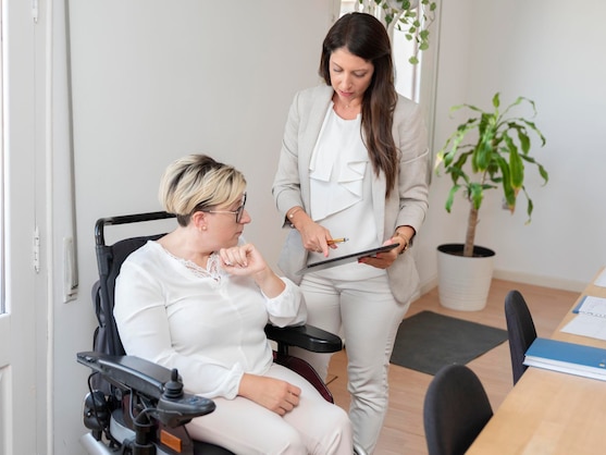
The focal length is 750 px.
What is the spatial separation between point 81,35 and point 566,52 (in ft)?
13.2

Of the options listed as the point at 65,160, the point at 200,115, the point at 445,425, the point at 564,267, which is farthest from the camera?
the point at 564,267

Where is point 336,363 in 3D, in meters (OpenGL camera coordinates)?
(0.17, -0.68, -3.77)

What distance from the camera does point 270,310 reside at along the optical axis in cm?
201

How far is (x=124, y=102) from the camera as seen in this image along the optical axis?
2.26 meters

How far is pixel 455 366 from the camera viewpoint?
1.50 meters

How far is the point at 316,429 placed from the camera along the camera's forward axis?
1.85 meters

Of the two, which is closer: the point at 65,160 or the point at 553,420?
the point at 553,420

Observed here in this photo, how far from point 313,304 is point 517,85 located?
3.69 meters

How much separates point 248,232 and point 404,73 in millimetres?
2009

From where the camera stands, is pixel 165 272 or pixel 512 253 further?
pixel 512 253

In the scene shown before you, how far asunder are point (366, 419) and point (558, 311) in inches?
116

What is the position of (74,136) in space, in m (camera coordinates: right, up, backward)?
(-0.64, 0.26, -2.10)

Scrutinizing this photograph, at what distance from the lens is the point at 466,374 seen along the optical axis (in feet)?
4.96

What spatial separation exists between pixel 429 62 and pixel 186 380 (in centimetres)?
339

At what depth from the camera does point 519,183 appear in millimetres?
4659

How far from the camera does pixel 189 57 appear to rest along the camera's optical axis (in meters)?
2.52

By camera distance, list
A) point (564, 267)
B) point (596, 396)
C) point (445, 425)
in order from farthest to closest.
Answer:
1. point (564, 267)
2. point (596, 396)
3. point (445, 425)

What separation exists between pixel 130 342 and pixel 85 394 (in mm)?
584

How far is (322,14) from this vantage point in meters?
3.32

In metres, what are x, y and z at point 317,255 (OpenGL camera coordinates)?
(0.04, -0.08, -2.26)

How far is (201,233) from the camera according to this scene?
1951 millimetres

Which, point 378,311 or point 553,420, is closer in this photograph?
point 553,420
